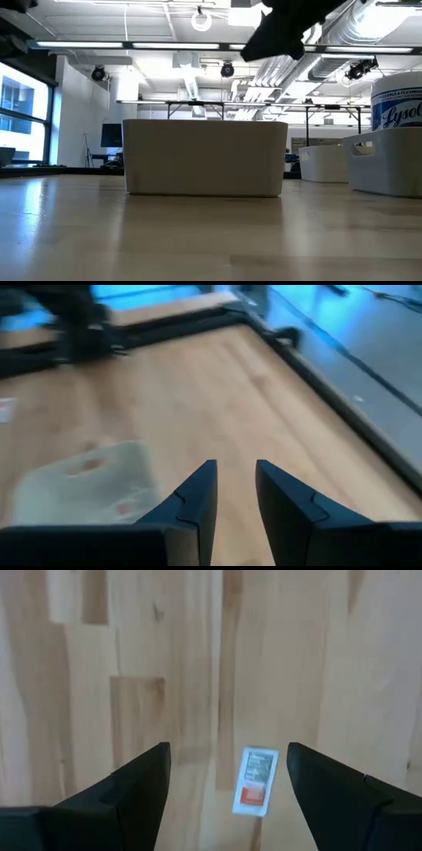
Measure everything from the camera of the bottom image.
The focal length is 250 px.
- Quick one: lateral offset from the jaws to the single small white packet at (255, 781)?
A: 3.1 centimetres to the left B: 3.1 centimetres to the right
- B: 3.1 centimetres to the right
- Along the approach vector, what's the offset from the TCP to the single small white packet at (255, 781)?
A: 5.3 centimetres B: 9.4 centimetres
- B: 9.4 centimetres
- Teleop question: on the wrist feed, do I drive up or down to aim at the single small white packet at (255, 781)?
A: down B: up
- A: down
